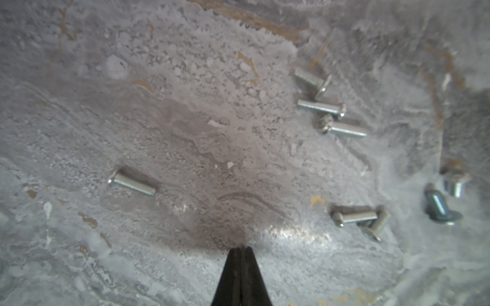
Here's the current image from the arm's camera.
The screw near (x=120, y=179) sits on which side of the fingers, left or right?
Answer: left
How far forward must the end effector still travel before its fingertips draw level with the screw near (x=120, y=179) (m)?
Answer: ~0.016 meters
